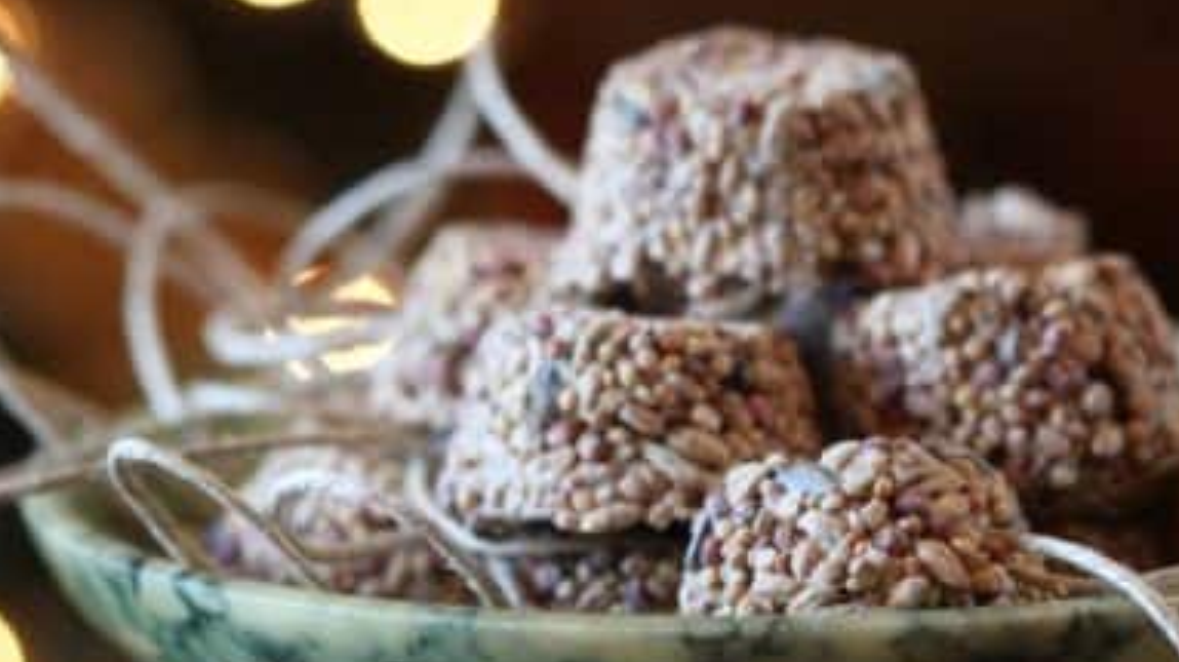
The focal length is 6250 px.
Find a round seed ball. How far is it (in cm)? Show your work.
Position in the image: (752, 180)
Endpoints: (580, 204), (940, 152)
Apparent span = √((940 − 580)² + (204 − 152)²) = 364 px
Physical span ≈ 5.0 cm
Distance = focal length × physical span / apparent span = 6250 × 5.0 / 364 = 85.9 cm
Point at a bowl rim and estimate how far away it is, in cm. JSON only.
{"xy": [300, 608], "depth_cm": 82.0}
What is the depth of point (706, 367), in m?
0.838
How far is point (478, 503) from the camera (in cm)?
83.8
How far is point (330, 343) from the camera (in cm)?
90.7
